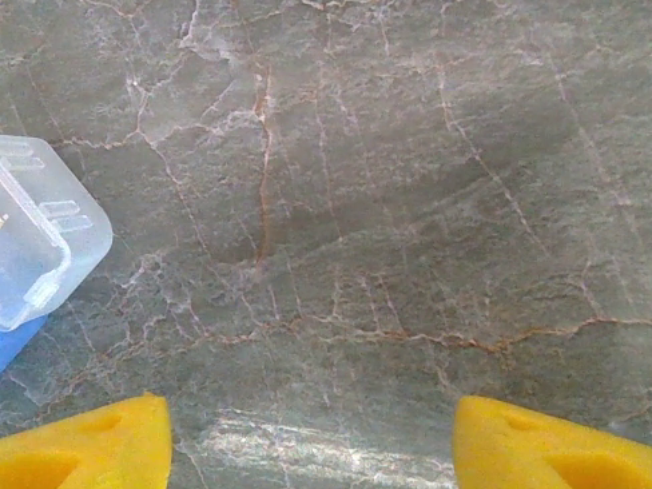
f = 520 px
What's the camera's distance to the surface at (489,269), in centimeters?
10.6 cm.
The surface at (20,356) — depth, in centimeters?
14.5 cm.
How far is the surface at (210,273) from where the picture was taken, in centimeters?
12.3 cm.
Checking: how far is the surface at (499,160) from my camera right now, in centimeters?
10.2 cm.
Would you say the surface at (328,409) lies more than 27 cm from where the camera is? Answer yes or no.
No.
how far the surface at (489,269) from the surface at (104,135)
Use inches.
3.7 in.
